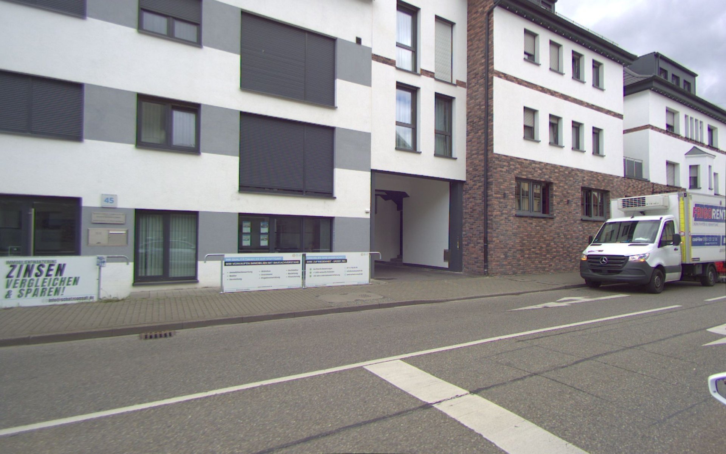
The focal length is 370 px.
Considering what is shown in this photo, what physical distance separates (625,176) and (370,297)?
54.8 ft

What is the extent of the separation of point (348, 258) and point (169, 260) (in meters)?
4.73

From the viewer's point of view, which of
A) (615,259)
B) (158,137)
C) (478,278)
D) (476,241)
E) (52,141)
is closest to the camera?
(52,141)

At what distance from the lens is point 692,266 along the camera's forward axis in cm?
1184

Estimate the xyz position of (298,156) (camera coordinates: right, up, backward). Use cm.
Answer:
(-205, 214, -1133)

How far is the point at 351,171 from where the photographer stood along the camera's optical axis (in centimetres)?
1206

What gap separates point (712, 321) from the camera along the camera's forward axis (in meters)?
6.91

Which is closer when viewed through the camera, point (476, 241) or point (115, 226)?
point (115, 226)

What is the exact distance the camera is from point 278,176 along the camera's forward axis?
11.0 meters

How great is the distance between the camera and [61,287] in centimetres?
738

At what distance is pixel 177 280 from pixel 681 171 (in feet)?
89.4

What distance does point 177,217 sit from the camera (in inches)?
383

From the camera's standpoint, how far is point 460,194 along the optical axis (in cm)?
1477

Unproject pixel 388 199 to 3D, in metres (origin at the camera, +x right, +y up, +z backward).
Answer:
(1.13, 1.46, -18.55)

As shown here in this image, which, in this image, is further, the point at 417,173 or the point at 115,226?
the point at 417,173

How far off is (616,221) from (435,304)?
7.46 meters

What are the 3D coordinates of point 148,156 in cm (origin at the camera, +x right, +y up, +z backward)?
(-539, 175, -923)

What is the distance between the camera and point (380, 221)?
1935 cm

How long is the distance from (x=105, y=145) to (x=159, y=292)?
141 inches

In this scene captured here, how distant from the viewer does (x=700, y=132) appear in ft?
78.2

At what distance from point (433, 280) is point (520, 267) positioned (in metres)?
4.14

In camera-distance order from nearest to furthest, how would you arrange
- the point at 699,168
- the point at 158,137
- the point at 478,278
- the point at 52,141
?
the point at 52,141 < the point at 158,137 < the point at 478,278 < the point at 699,168

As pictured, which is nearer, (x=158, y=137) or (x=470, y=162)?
(x=158, y=137)
